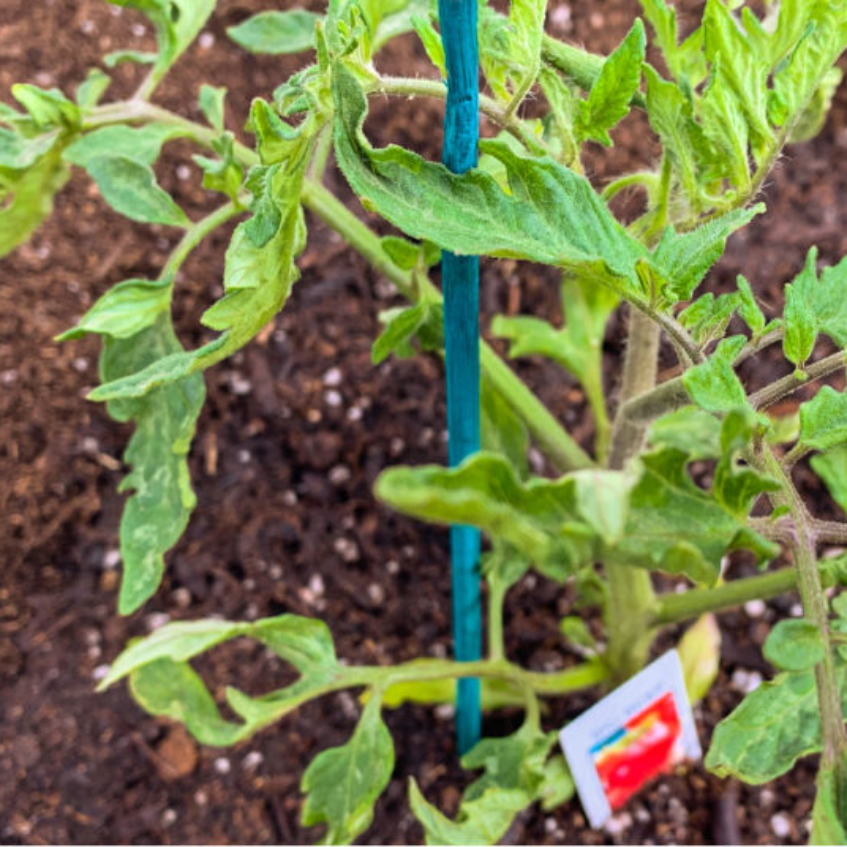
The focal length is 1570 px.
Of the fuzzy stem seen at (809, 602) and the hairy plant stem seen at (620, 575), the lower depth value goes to the fuzzy stem.
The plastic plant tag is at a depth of 38 cm.
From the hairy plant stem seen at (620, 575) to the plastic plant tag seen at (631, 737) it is 4 cm.
